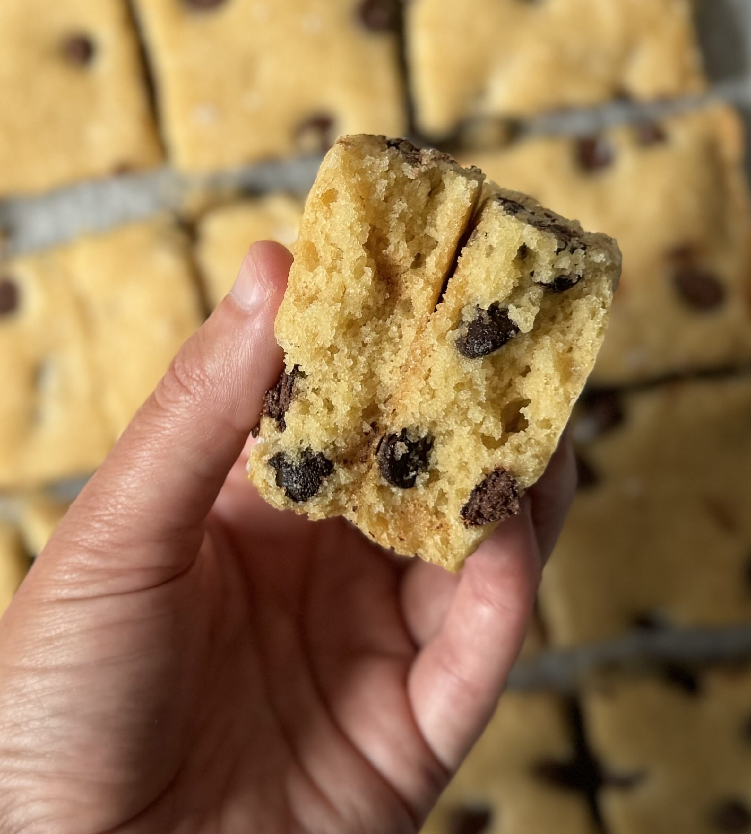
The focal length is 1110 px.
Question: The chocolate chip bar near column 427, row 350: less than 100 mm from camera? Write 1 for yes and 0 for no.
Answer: 0

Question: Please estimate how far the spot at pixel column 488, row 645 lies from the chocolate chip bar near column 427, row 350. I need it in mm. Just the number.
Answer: 75

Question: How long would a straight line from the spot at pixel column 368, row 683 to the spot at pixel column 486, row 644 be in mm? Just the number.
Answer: 27

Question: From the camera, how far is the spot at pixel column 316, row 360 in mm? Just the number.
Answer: 180

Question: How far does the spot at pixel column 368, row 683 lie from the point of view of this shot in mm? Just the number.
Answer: 236

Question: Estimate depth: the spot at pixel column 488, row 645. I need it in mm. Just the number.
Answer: 228

